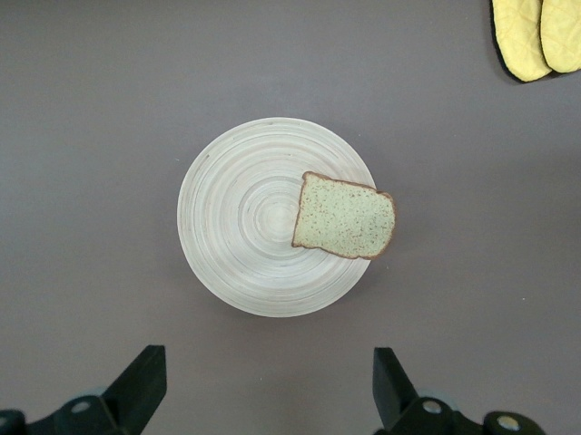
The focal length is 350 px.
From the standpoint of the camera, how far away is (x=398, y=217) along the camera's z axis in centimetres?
55.6

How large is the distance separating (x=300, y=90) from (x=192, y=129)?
17.4cm

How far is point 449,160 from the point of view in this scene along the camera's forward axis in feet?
1.768

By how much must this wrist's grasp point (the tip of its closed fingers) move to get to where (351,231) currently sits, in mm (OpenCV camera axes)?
(97, -47, 357)

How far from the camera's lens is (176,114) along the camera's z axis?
0.525m

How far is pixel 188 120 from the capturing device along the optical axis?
52.8 centimetres

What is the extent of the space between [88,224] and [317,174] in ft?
1.204

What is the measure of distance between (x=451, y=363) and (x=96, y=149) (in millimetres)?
673

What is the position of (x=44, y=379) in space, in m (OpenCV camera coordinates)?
(-0.424, 0.269, 0.593)

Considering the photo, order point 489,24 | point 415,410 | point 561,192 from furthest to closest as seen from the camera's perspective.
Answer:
point 561,192, point 489,24, point 415,410

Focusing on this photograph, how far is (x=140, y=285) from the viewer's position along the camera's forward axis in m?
0.570

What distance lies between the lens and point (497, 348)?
1.945ft

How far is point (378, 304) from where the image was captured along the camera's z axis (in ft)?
1.902

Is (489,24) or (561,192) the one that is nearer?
(489,24)

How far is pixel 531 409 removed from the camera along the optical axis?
61.2cm

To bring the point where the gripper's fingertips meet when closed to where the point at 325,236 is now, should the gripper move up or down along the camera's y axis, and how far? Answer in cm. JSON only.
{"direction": "up", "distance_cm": 4.0}

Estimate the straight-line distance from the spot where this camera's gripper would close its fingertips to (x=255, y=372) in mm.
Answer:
479

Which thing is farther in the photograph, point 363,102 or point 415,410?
point 363,102

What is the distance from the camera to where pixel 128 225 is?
21.76 inches

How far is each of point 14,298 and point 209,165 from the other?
0.396m

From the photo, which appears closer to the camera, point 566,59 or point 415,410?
point 415,410

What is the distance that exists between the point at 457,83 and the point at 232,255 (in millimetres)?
426

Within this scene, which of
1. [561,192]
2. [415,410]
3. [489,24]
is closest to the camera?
[415,410]

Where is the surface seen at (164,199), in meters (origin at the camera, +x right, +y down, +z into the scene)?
(-0.201, -0.034, 0.548)

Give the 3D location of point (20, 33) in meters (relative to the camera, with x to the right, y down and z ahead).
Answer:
(-0.391, -0.271, 0.502)

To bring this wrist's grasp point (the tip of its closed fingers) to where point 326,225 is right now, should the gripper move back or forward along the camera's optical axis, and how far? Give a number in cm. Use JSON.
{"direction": "forward", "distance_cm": 36.3}

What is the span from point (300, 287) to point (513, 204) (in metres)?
0.359
